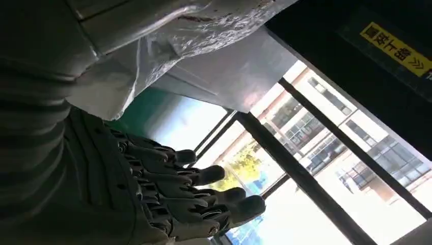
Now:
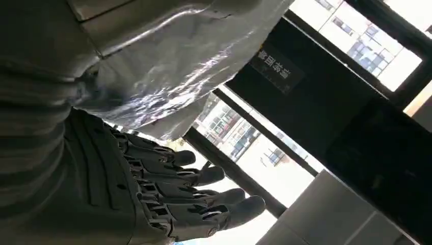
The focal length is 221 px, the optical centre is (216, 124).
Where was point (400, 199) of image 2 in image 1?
out of view
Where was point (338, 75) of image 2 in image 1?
out of view
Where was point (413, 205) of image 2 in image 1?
out of view
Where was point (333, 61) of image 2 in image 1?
out of view
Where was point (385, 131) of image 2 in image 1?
out of view
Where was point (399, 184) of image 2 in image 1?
out of view
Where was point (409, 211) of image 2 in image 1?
out of view
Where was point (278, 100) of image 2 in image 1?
out of view
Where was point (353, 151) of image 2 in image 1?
out of view
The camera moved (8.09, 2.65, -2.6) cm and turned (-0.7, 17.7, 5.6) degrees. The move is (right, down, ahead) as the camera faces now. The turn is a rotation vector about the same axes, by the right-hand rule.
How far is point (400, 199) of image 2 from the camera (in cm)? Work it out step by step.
In image 1: out of view, so can't triangulate
Estimated depth ≈ 32.4 cm
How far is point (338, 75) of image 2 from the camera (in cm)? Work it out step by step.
In image 1: out of view, so can't triangulate
Estimated depth ≈ 34.2 cm
